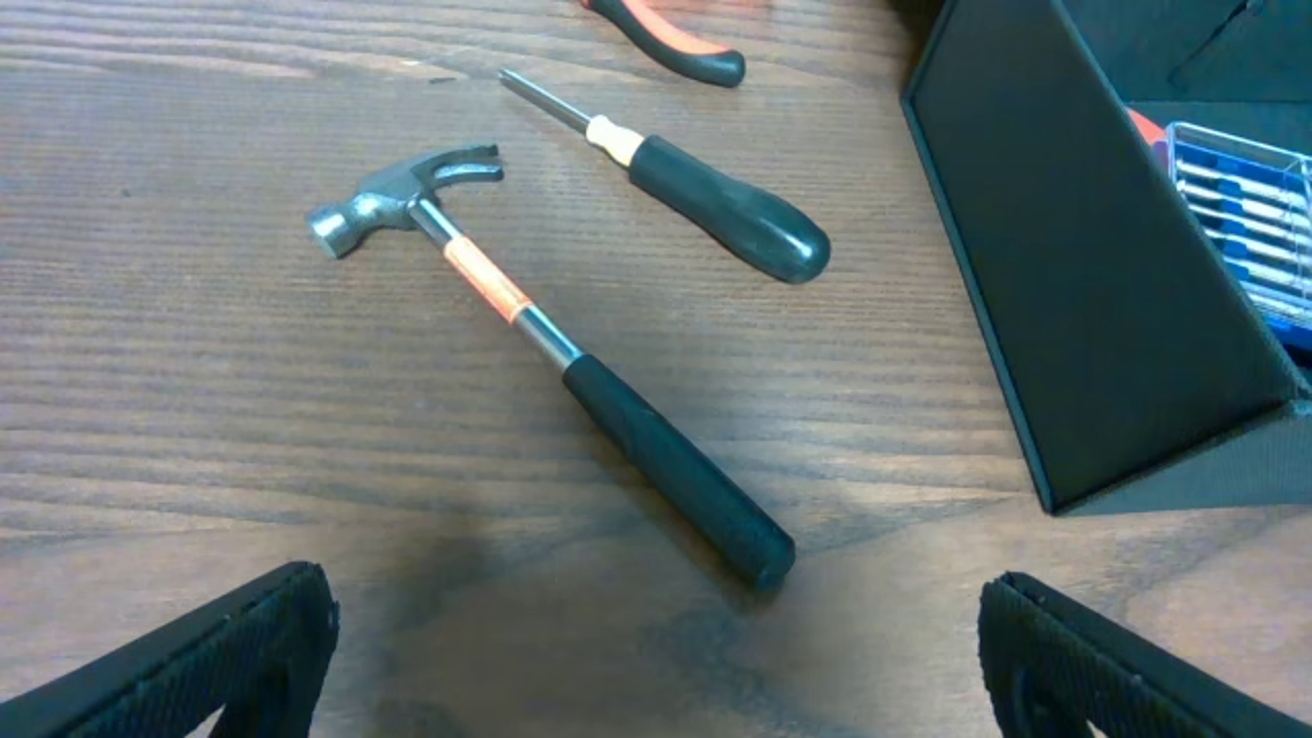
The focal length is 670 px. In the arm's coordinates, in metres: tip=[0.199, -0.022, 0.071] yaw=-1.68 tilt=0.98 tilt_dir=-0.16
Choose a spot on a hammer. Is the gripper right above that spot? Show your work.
Hammer: at (394, 203)
Spot straight below the gripper: (633, 668)
Error right in the image ~ -0.081 m
Error up in the image ~ 0.136 m
Image right, in the arm's axes = (cos(yaw), sin(yaw)) = (cos(-1.68), sin(-1.68)) = (-0.109, -0.994)
Image up, in the arm's axes = (-sin(yaw), cos(yaw)) = (0.994, -0.109)
Move = error right * image right + error up * image up = -0.081 * (-0.109, -0.994) + 0.136 * (0.994, -0.109) = (0.144, 0.066) m
Target = tip + move = (0.199, -0.022) + (0.144, 0.066) = (0.343, 0.044) m
Distance to move = sqrt(0.144**2 + 0.066**2) = 0.158 m
Lined up (within 0.02 m)? 0.158 >= 0.02, so no
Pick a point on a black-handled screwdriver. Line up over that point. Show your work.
Black-handled screwdriver: at (763, 228)
Spot straight below the gripper: (633, 668)
Error right in the image ~ 0.038 m
Error up in the image ~ 0.130 m
Image right, in the arm's axes = (cos(yaw), sin(yaw)) = (cos(-1.68), sin(-1.68)) = (-0.109, -0.994)
Image up, in the arm's axes = (-sin(yaw), cos(yaw)) = (0.994, -0.109)
Move = error right * image right + error up * image up = 0.038 * (-0.109, -0.994) + 0.130 * (0.994, -0.109) = (0.125, -0.052) m
Target = tip + move = (0.199, -0.022) + (0.125, -0.052) = (0.324, -0.074) m
Distance to move = sqrt(0.125**2 + (-0.052)**2) = 0.135 m
Lined up before the move (within 0.02 m)? 0.135 >= 0.02, so no
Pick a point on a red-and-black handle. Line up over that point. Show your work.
Red-and-black handle: at (704, 60)
Spot straight below the gripper: (633, 668)
Error right in the image ~ 0.022 m
Error up in the image ~ 0.222 m
Image right, in the arm's axes = (cos(yaw), sin(yaw)) = (cos(-1.68), sin(-1.68)) = (-0.109, -0.994)
Image up, in the arm's axes = (-sin(yaw), cos(yaw)) = (0.994, -0.109)
Move = error right * image right + error up * image up = 0.022 * (-0.109, -0.994) + 0.222 * (0.994, -0.109) = (0.218, -0.046) m
Target = tip + move = (0.199, -0.022) + (0.218, -0.046) = (0.417, -0.068) m
Distance to move = sqrt(0.218**2 + (-0.046)**2) = 0.223 m
Lined up before the move (within 0.02 m)? 0.223 >= 0.02, so no
